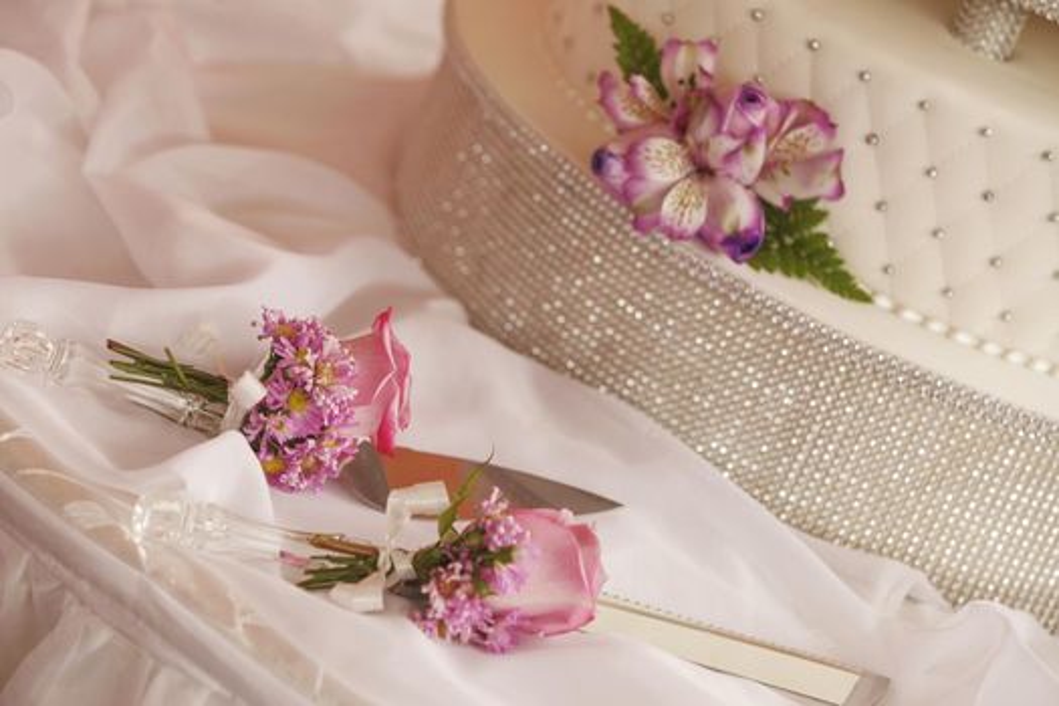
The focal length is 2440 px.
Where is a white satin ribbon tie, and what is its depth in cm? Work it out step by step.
Pixel: (388, 551)
Edges: (354, 610), (432, 481)
Size in the image = √((432 − 354)² + (610 − 481)²) = 151 px
Real size ≈ 5.3 cm
Distance from the camera = focal length × real size ÷ size in the image = 2440 × 5.3 ÷ 151 = 85.6 cm
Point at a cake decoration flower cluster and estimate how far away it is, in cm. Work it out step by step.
Pixel: (489, 575)
Edges: (291, 563), (602, 571)
Size in the image = √((602 − 291)² + (571 − 563)²) = 311 px
Real size ≈ 10.7 cm
Distance from the camera = focal length × real size ÷ size in the image = 2440 × 10.7 ÷ 311 = 83.9 cm
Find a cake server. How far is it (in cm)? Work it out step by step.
Pixel: (452, 475)
Edges: (345, 466), (620, 505)
Size in the image = √((620 − 345)² + (505 − 466)²) = 278 px
Real size ≈ 10.8 cm
Distance from the camera = focal length × real size ÷ size in the image = 2440 × 10.8 ÷ 278 = 94.8 cm
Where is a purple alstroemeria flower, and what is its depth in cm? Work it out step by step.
Pixel: (696, 174)
Edges: (624, 200), (765, 144)
Size in the image = √((765 − 624)² + (200 − 144)²) = 152 px
Real size ≈ 6.2 cm
Distance from the camera = focal length × real size ÷ size in the image = 2440 × 6.2 ÷ 152 = 99.5 cm
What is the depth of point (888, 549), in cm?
103.1
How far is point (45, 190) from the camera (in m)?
1.047
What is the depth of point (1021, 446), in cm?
99.8
